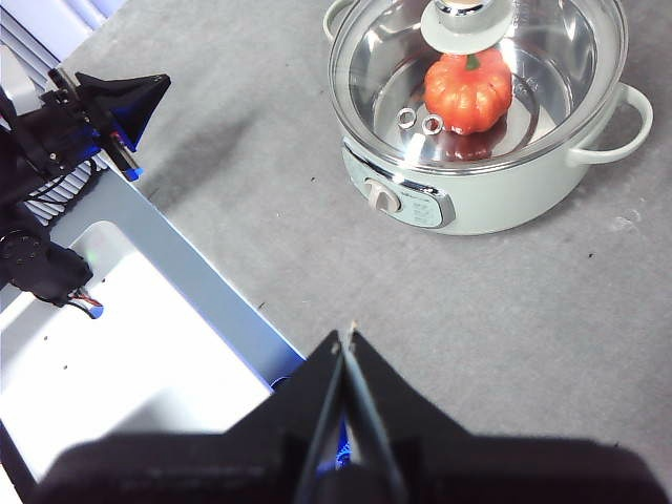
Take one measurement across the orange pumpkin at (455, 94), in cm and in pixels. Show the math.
Actual span ≈ 7.8 cm
Endpoints: (423, 98), (512, 87)
Apparent span = √((512 - 423)² + (98 - 87)²) = 90 px
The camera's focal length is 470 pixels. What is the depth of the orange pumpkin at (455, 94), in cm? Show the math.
Distance = focal length × actual span / apparent span = 470 × 7.8 / 90 = 40.7 cm
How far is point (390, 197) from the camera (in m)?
0.407
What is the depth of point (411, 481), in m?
0.064
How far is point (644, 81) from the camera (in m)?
0.497
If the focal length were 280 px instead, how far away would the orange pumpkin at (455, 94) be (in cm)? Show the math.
Distance = focal length × actual span / apparent span = 280 × 7.8 / 90 = 24.3 cm
